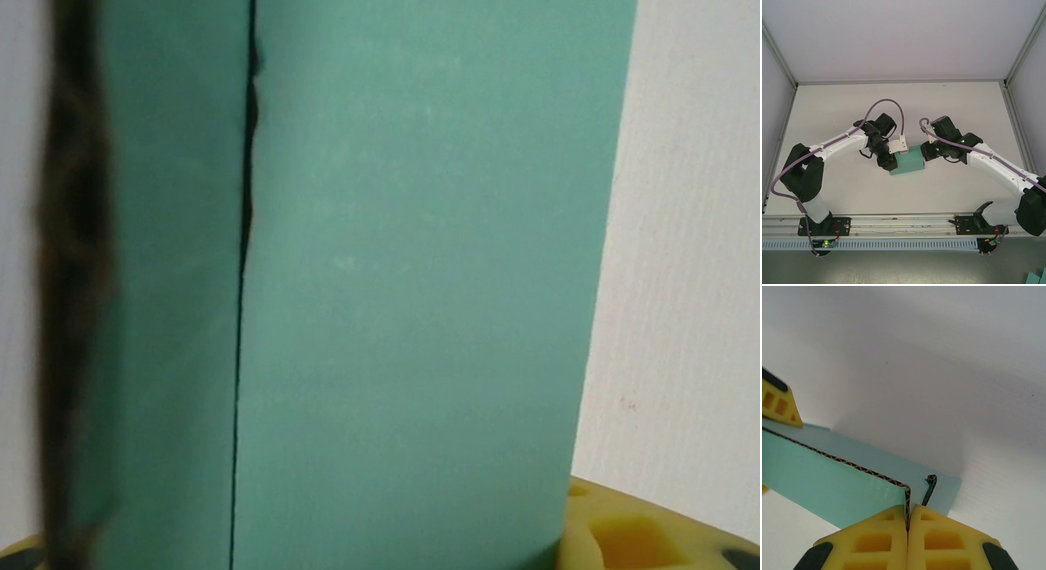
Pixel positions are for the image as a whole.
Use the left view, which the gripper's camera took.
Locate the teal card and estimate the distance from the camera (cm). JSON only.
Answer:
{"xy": [410, 302], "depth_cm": 6.0}

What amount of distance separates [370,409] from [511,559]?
2.5 cm

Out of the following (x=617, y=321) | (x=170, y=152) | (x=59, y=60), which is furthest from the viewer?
(x=617, y=321)

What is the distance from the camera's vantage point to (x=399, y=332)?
60 mm

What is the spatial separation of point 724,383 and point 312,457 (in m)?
0.205

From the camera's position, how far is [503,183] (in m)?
0.061

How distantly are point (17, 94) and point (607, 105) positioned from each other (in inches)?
6.26

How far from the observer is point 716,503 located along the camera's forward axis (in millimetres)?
209

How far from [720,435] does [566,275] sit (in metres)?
0.192

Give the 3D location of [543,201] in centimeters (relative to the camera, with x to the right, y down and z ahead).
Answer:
(1.8, -0.9, 6.2)

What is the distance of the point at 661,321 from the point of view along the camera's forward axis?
20.1cm

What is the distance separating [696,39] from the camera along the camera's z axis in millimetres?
202

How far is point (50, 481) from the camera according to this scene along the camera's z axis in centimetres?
15.5

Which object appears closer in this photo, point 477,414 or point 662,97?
point 477,414

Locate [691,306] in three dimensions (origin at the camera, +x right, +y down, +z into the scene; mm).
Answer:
(117, 8, 204)

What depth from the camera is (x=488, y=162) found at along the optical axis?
60mm

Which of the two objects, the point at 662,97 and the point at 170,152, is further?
the point at 662,97

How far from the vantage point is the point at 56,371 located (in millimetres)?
153
